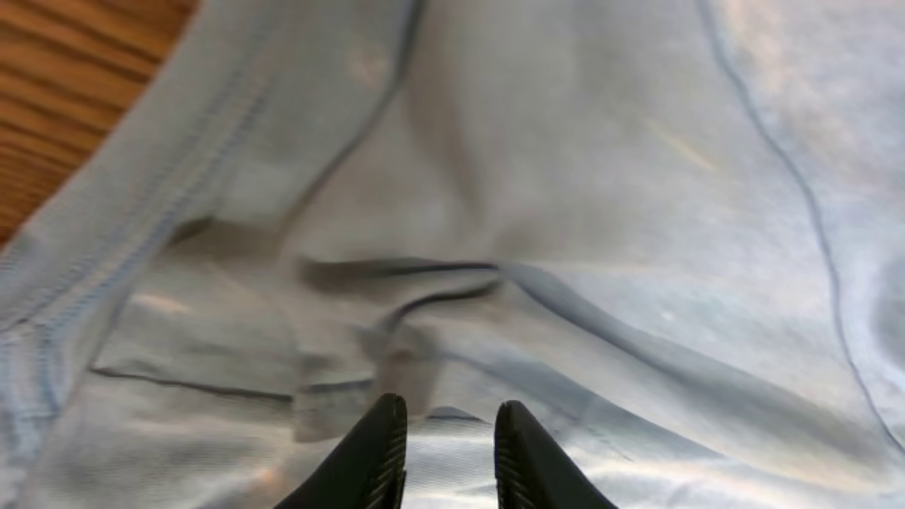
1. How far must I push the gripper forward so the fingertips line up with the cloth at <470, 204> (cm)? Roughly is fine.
4
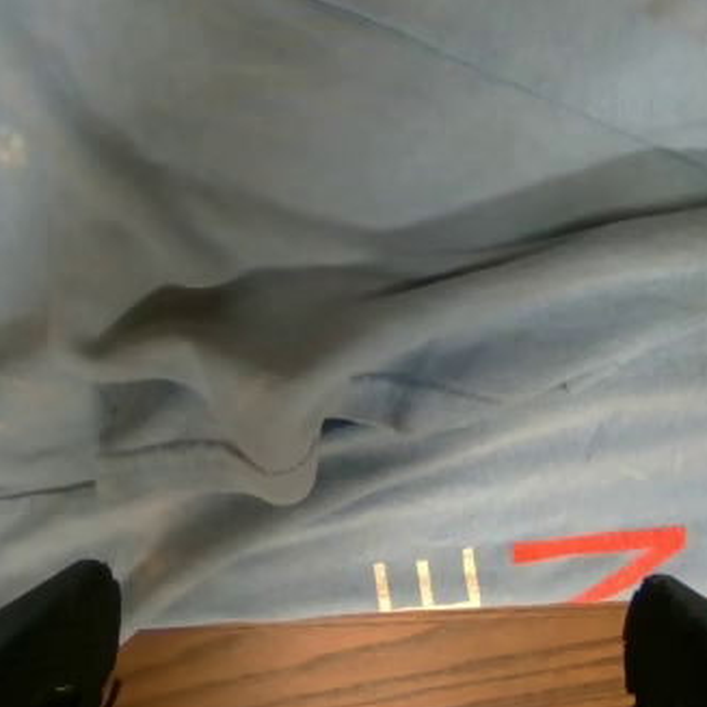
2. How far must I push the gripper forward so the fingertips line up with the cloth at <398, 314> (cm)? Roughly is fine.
10
